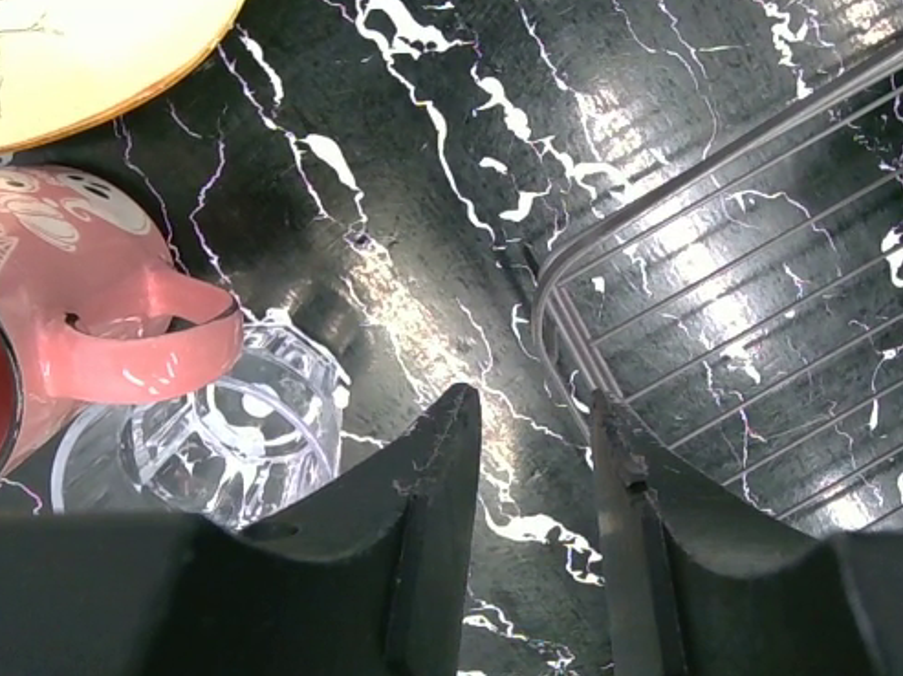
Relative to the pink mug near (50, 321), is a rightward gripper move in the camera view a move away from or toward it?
away from
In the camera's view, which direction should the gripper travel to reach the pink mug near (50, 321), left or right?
left
